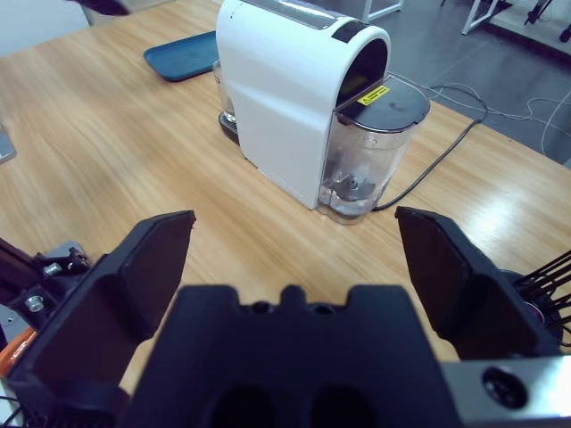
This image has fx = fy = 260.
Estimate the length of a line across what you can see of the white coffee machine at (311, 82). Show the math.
Real size ≈ 23.7 cm
Edge pixels: (261, 171), (348, 17)
Size in the image = √((348 - 261)² + (171 - 17)²) = 177 px
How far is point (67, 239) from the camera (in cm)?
36.1
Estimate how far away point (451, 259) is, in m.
0.080
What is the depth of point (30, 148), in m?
0.459
